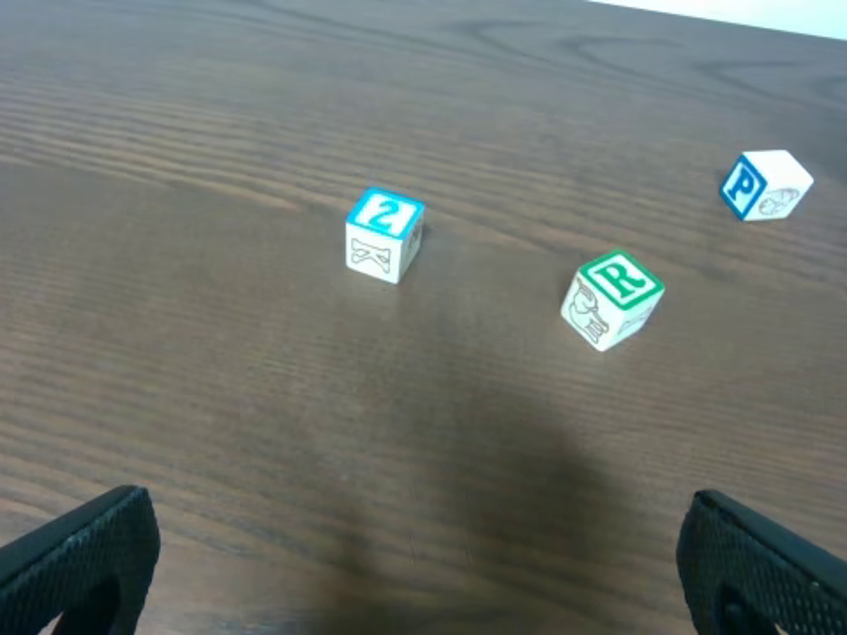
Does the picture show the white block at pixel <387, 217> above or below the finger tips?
The white block at pixel <387, 217> appears above the finger tips in the picture.
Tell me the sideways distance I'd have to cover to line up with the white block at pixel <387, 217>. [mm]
Probably 12 millimetres to the left.
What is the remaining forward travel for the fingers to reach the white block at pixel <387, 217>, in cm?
18.8 centimetres ahead.
